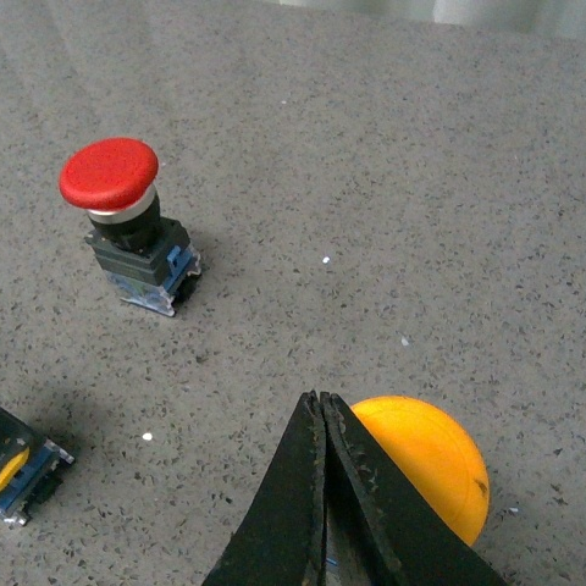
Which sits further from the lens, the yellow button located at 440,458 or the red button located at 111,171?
red button
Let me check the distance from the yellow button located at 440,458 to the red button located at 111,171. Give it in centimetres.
15.5
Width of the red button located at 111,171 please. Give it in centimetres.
3.8
